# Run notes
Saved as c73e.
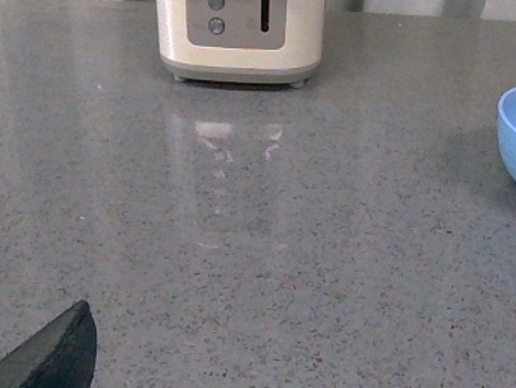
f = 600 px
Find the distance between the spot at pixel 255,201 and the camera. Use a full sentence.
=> Relative to the camera, the spot at pixel 255,201 sits at a depth of 39.7 centimetres.
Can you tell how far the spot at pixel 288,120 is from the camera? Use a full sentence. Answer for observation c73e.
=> Looking through the camera, the spot at pixel 288,120 is about 50.5 centimetres away.
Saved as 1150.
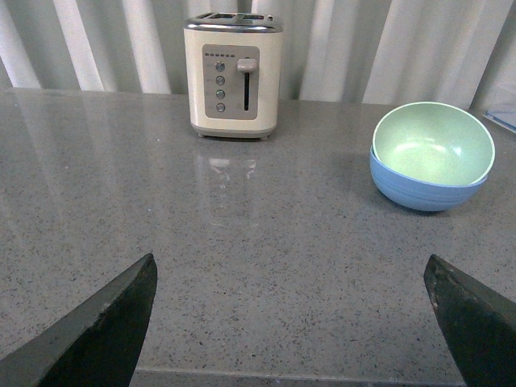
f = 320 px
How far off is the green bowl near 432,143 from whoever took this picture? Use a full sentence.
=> The camera is separated from the green bowl near 432,143 by 42.3 centimetres.
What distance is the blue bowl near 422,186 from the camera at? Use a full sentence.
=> From where the picture was taken, the blue bowl near 422,186 is about 33.9 centimetres away.
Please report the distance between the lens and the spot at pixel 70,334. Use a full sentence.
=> The camera is separated from the spot at pixel 70,334 by 6.5 centimetres.
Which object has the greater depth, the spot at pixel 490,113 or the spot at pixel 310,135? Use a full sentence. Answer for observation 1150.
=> Of the two, the spot at pixel 490,113 and the spot at pixel 310,135, the farther is the spot at pixel 490,113.
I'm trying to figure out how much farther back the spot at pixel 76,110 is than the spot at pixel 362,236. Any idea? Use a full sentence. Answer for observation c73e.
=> How much farther the spot at pixel 76,110 is than the spot at pixel 362,236 from the camera: 15.0 centimetres.
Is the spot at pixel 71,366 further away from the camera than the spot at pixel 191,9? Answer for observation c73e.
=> no
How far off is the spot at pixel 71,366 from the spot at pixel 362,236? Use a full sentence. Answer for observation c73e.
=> The distance from the spot at pixel 362,236 to the spot at pixel 71,366 is 28.9 centimetres.
